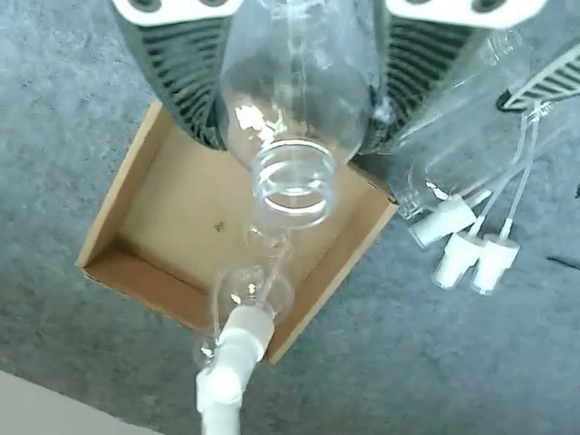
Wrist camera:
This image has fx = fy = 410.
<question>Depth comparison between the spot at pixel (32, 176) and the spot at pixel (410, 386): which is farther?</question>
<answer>the spot at pixel (410, 386)</answer>
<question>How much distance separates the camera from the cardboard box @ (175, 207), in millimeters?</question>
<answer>approximately 294mm</answer>
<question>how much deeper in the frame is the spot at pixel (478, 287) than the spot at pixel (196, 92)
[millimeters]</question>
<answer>approximately 201mm</answer>
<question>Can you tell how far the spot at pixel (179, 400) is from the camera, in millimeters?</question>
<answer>approximately 366mm</answer>
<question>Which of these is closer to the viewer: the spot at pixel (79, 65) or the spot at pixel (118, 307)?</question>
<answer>the spot at pixel (79, 65)</answer>
